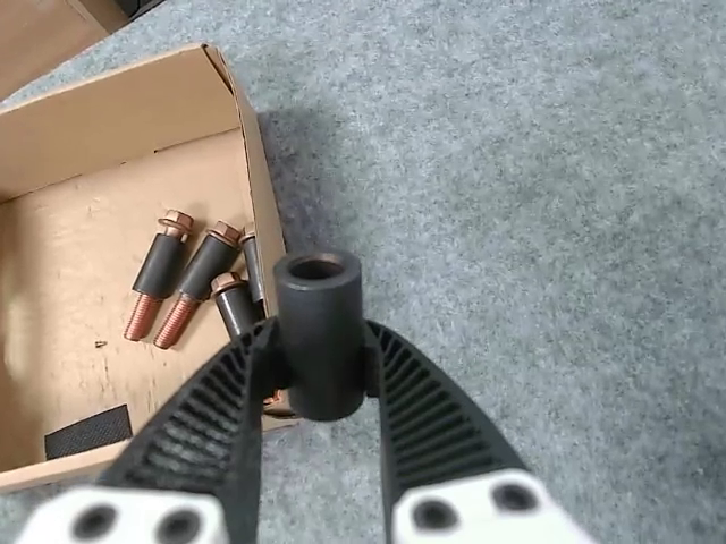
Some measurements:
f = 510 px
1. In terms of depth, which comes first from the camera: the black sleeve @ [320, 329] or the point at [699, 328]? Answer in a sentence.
Comparing the black sleeve @ [320, 329] and the point at [699, 328], the smaller distance from the camera belongs to the black sleeve @ [320, 329].
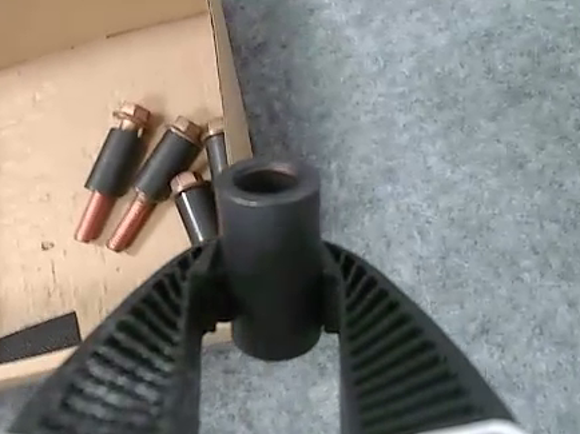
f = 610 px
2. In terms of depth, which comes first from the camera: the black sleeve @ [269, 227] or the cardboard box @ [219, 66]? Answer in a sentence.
Comparing the black sleeve @ [269, 227] and the cardboard box @ [219, 66], the smaller distance from the camera belongs to the black sleeve.
